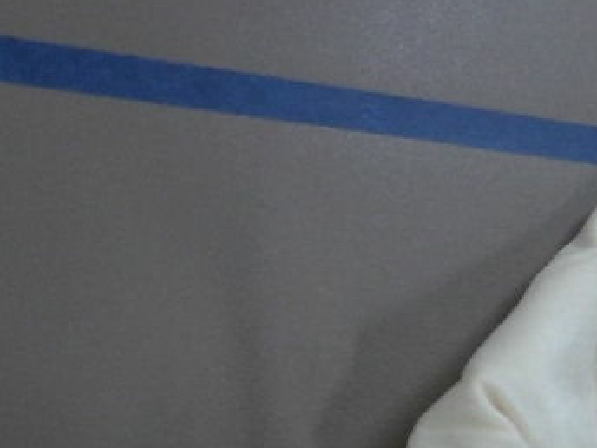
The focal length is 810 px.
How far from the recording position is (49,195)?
163 millimetres

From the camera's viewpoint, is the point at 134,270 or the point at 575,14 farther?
the point at 575,14

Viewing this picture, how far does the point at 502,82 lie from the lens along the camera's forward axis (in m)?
0.20

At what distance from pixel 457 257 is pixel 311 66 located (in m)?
0.05

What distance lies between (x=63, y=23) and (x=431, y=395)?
0.11 meters

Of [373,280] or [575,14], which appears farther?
[575,14]

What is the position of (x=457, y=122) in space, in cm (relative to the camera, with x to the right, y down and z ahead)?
(3.7, -2.4, 19.2)

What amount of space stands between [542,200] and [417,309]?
43 mm

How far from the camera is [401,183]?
7.27 inches

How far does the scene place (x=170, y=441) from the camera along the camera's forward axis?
157mm

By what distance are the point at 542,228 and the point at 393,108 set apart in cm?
4.5

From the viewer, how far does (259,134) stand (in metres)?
0.18

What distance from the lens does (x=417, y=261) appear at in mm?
181

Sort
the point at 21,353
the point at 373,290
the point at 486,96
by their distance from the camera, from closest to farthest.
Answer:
the point at 21,353 < the point at 373,290 < the point at 486,96

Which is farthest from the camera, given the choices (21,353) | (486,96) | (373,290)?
(486,96)

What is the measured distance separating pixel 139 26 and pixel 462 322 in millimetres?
96

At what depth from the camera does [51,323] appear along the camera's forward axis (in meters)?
0.16

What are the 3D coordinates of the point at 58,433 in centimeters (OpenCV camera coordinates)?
(-4.6, 4.0, 15.2)

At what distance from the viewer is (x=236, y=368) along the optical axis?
16.4 cm

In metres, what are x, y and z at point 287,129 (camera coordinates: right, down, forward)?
(-0.003, -0.021, 0.181)

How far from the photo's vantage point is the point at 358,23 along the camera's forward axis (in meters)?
0.19

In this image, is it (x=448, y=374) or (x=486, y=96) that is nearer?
(x=448, y=374)
